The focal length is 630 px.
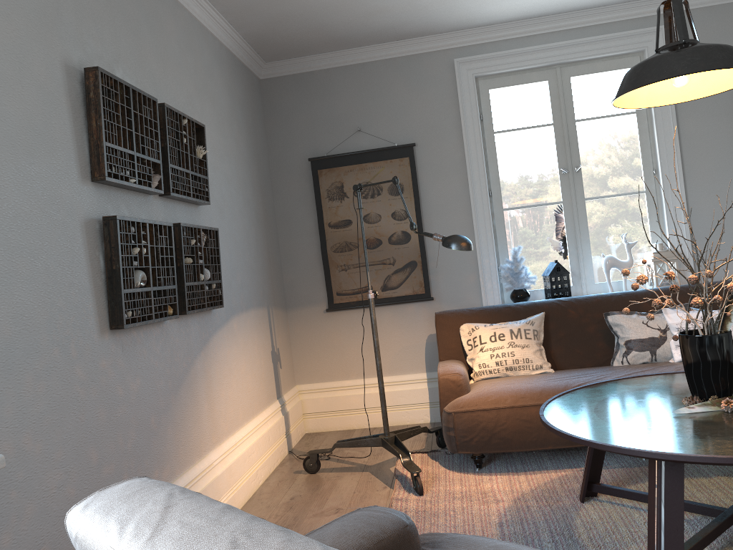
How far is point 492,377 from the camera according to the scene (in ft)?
12.1

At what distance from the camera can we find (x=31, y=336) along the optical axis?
1886mm

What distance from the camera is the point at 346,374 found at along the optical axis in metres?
4.68

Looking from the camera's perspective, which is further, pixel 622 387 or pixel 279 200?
pixel 279 200

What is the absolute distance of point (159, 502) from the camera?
3.38 ft

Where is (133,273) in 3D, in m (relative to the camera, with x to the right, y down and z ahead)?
(-0.88, 0.01, 2.40)

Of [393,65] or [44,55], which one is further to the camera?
[393,65]

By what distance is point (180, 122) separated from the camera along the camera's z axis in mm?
3000

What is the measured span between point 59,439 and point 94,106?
3.83ft

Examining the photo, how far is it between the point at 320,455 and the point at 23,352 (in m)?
2.51

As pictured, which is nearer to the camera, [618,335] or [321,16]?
[618,335]

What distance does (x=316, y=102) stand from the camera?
15.4 ft

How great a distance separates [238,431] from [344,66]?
271cm

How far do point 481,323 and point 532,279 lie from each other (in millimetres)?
712

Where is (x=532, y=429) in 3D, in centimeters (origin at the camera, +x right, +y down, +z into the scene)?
(83, 80, 319)

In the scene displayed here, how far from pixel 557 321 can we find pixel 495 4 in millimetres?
2055

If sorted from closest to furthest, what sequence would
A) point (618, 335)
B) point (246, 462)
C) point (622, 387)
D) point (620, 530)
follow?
point (620, 530), point (622, 387), point (246, 462), point (618, 335)

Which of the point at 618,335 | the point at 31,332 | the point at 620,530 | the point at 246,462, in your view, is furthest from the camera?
the point at 618,335

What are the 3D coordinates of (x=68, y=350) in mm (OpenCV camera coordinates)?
(-964, 258, 2053)

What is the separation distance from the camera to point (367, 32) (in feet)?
14.1

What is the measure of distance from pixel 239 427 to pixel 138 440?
110cm

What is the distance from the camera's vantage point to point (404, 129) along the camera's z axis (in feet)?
15.1

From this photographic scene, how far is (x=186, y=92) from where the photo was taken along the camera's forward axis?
10.8ft
